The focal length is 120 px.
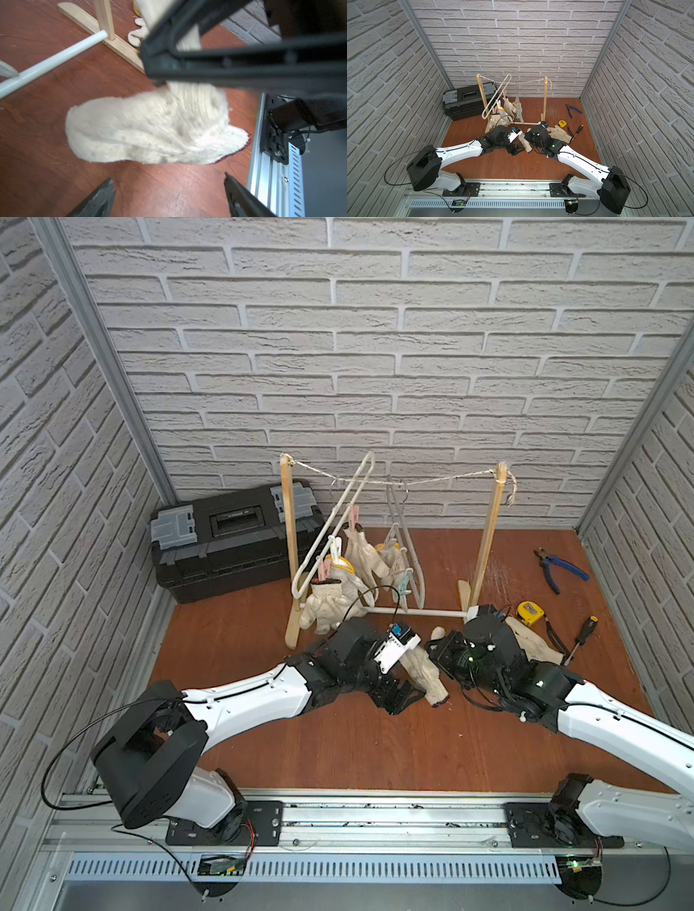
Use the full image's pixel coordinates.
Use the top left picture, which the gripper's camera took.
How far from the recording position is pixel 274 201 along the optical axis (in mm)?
239

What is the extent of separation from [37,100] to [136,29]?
241 mm

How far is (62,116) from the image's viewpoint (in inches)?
7.28

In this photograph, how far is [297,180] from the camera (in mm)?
278

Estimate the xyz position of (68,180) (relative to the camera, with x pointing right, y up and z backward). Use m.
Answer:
(-0.135, -0.085, -0.160)

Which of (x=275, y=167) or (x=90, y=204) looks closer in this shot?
(x=90, y=204)

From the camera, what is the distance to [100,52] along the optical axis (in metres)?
0.246

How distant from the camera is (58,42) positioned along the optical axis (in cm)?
22.8

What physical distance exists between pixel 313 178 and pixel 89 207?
1.535ft

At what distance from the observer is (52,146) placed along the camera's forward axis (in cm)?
16.8

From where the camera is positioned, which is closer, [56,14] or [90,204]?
[90,204]

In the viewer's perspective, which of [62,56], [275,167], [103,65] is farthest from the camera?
[275,167]

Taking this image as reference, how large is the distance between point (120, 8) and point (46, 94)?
267 mm

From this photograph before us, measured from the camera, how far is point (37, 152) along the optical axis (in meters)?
0.161

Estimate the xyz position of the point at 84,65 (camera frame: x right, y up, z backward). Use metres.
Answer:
(-0.160, 0.080, -0.226)

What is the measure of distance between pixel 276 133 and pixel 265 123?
0.032m

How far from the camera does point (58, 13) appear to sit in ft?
0.826
